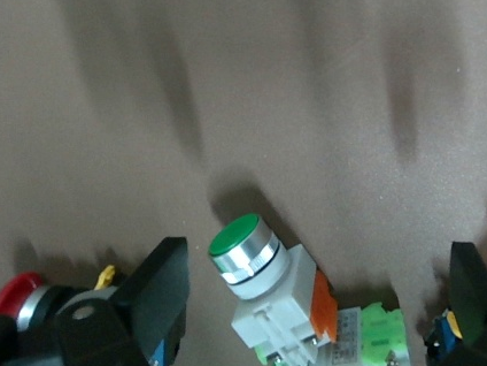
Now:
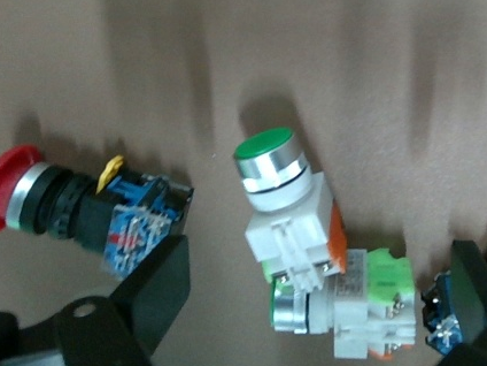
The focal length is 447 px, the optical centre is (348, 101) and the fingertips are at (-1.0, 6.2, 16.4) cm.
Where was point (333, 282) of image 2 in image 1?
[328, 350]
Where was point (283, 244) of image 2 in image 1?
[268, 328]
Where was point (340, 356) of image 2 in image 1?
out of view
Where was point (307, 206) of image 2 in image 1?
[284, 288]
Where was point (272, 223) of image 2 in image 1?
[255, 311]
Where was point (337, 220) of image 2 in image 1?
[322, 287]
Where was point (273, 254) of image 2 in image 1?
[262, 339]
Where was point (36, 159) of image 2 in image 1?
[37, 283]
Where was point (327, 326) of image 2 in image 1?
out of view
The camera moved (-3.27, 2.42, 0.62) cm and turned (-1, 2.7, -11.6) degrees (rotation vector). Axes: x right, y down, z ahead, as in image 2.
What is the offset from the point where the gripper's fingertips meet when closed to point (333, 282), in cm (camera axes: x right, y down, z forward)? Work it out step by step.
Match in image 1: (328, 350)
Lens distortion: small
Without the rotation = (328, 350) rotated by (1, -2.7, 11.6) degrees = (258, 330)
Parallax in x = 258 - 333 = -75 px
Pixels from centre = 258 - 348 = -90 px
Depth = (focal length * move right - pixels from centre * move ahead) / parallax = (447 * (-3.27) - (-90) * 0.62) / (-75) = (-1461.69 - (-55.8)) / (-75) = -1405.89 / (-75) = 18.7 cm
Right of the camera = (x - centre x) * depth / focal length = (333 - 348) * 18.7 / 447 = -0.6 cm
Down from the camera = (y - centre y) * depth / focal length = (282 - 101) * 18.7 / 447 = 7.6 cm
From the fingertips = (right, down, depth) - fingertips = (-0.6, 7.6, 18.7) - (-1.0, 6.2, 16.4) = (0.4, 1.4, 2.3) cm
Would closing now pinch that exact spot? no
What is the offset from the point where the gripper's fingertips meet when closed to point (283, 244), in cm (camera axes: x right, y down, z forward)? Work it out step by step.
Match in image 1: (268, 328)
Lens distortion: small
Without the rotation = (268, 328) rotated by (1, -2.7, 11.6) degrees = (203, 298)
Parallax in x = 203 - 283 = -80 px
Pixels from centre = 203 - 348 = -145 px
Depth = (focal length * move right - pixels from centre * move ahead) / parallax = (447 * (-3.27) - (-145) * 0.62) / (-80) = (-1461.69 - (-89.9)) / (-80) = -1371.79 / (-80) = 17.1 cm
Right of the camera = (x - centre x) * depth / focal length = (283 - 348) * 17.1 / 447 = -2.5 cm
Down from the camera = (y - centre y) * depth / focal length = (244 - 101) * 17.1 / 447 = 5.5 cm
From the fingertips = (right, down, depth) - fingertips = (-2.5, 5.5, 17.1) - (-1.0, 6.2, 16.4) = (-1.5, -0.7, 0.7) cm
Would closing now pinch that exact spot? maybe
